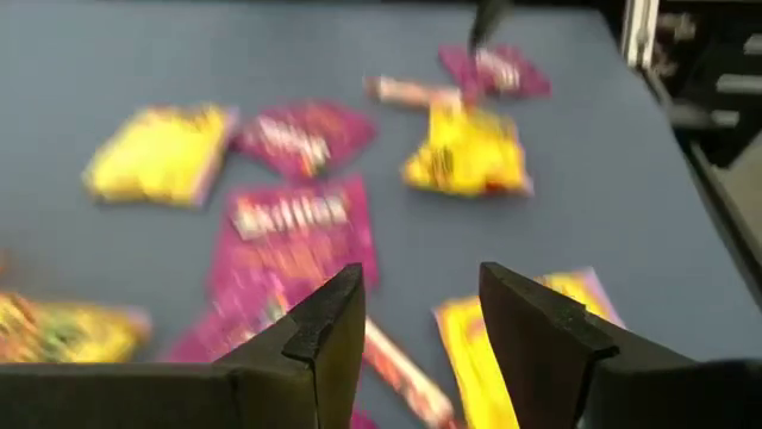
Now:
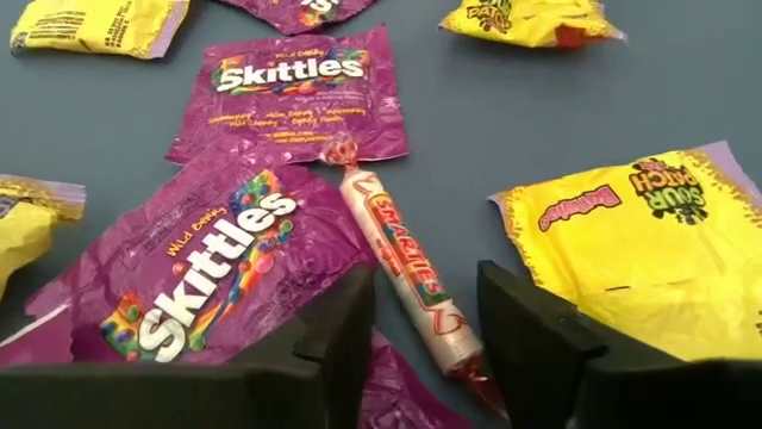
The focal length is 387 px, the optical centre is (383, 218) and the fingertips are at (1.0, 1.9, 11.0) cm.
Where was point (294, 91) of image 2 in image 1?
[295, 231]
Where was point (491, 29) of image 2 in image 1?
[436, 182]
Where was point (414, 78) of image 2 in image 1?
[384, 215]
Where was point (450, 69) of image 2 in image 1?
[409, 209]
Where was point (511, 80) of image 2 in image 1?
[453, 217]
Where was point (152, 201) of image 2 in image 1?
[200, 322]
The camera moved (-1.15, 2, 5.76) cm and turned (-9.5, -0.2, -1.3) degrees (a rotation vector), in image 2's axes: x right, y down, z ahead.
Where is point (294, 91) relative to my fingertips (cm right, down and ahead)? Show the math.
In image 1: (295, 231)
Lens distortion: small
Corrected for the turn = (295, 231) rotated by (9.5, 0.2, 1.3) degrees = (296, 165)
Disparity in y = 165 - 91 = 74 px
Pixels from centre = 165 - 218 = -53 px
Depth = (focal length * move down - pixels from centre * move ahead) / disparity = (387 * 2 - (-53) * 5.76) / 74 = (774 - (-305.28)) / 74 = 1079.28 / 74 = 14.6 cm
Right of the camera = (x - centre x) * depth / focal length = (294 - 383) * 14.6 / 387 = -3.4 cm
Down from the camera = (y - centre y) * depth / focal length = (91 - 218) * 14.6 / 387 = -4.8 cm
From the fingertips = (right, down, depth) - fingertips = (-3.4, -4.8, 14.6) - (1.0, 1.9, 11.0) = (-4.4, -6.7, 3.6) cm
If I closed now, would that point be between the fingertips? no
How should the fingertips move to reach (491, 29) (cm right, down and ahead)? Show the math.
In image 1: (436, 182)
Lens distortion: small
Corrected for the turn = (436, 182) rotated by (9.5, 0.2, 1.3) degrees = (441, 117)
Disparity in y = 117 - 29 = 88 px
Pixels from centre = 117 - 218 = -101 px
Depth = (focal length * move down - pixels from centre * move ahead) / disparity = (387 * 2 - (-101) * 5.76) / 88 = (774 - (-581.76)) / 88 = 1355.76 / 88 = 15.4 cm
Right of the camera = (x - centre x) * depth / focal length = (491 - 383) * 15.4 / 387 = 4.3 cm
Down from the camera = (y - centre y) * depth / focal length = (29 - 218) * 15.4 / 387 = -7.5 cm
From the fingertips = (right, down, depth) - fingertips = (4.3, -7.5, 15.4) - (1.0, 1.9, 11.0) = (3.3, -9.4, 4.4) cm
If I closed now, would that point be between the fingertips? no
